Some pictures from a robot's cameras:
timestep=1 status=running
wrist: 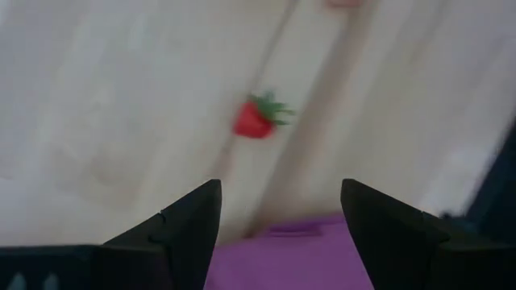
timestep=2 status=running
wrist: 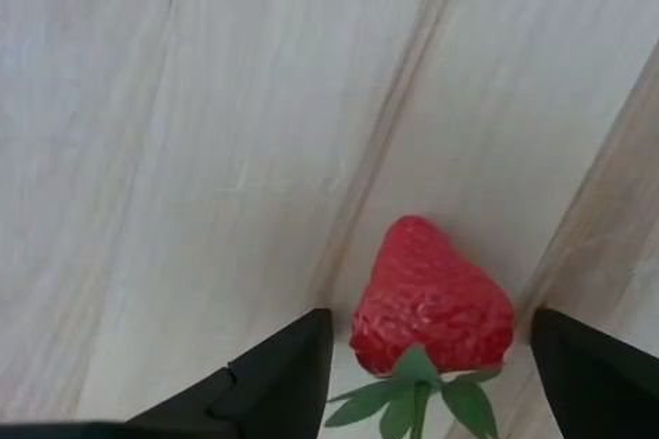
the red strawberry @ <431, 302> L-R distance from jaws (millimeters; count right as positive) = -3
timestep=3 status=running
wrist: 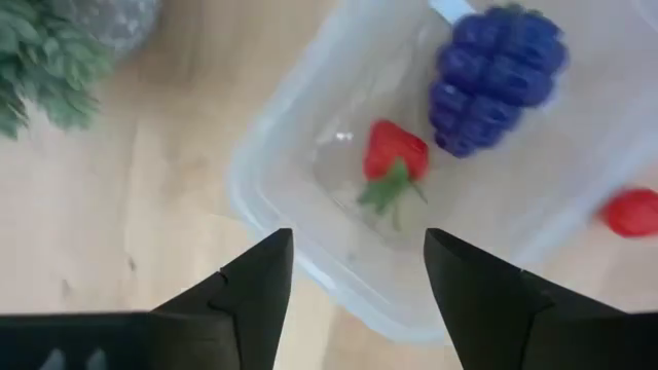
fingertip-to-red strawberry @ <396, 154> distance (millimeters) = 62
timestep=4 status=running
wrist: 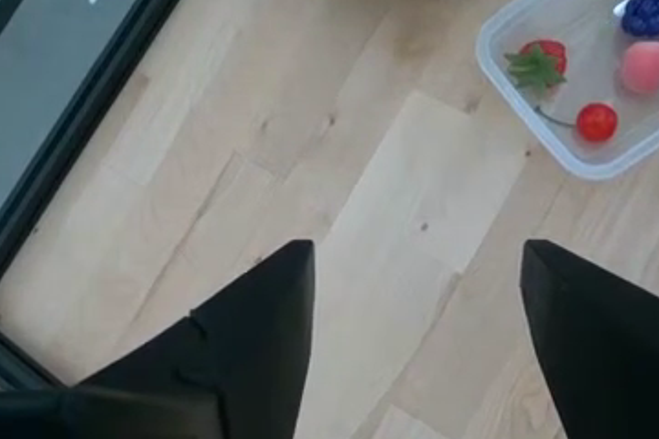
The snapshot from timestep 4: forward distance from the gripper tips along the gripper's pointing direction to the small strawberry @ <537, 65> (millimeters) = 280
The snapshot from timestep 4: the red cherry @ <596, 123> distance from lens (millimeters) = 370
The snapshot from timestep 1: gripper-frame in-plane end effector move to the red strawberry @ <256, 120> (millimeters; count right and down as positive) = -13, -4
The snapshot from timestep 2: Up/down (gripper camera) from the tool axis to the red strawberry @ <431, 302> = up
